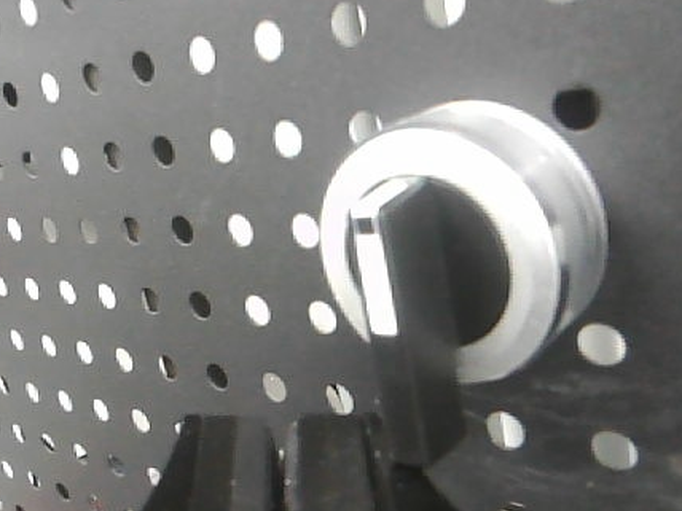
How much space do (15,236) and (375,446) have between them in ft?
0.451

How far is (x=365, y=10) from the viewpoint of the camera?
0.386ft

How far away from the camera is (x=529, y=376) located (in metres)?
0.122

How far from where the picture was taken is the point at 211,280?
0.160 meters

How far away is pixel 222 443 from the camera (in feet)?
0.319

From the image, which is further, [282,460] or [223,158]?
[223,158]

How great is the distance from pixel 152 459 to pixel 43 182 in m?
0.073

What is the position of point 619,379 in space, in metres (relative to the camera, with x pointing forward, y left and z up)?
(0.113, -0.038, -0.017)

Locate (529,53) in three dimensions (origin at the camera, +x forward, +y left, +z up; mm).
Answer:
(105, -24, 26)

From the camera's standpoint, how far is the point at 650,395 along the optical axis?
111mm

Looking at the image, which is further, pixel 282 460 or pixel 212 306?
pixel 212 306

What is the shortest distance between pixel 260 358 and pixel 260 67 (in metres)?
0.059

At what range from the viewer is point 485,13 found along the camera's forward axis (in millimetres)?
107

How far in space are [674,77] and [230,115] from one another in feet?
0.243

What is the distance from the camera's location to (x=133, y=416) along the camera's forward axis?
0.641 ft

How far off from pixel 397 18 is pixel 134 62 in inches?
2.40

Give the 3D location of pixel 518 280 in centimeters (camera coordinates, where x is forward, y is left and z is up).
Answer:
(10.0, -2.2, -0.3)

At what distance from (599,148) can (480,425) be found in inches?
1.98

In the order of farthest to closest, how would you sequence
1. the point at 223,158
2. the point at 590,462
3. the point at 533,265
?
the point at 223,158 → the point at 590,462 → the point at 533,265

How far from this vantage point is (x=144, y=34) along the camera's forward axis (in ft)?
0.484

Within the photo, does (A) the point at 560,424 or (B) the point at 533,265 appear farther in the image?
(A) the point at 560,424

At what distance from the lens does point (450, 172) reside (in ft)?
0.332

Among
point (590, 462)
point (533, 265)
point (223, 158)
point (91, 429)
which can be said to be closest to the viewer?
point (533, 265)
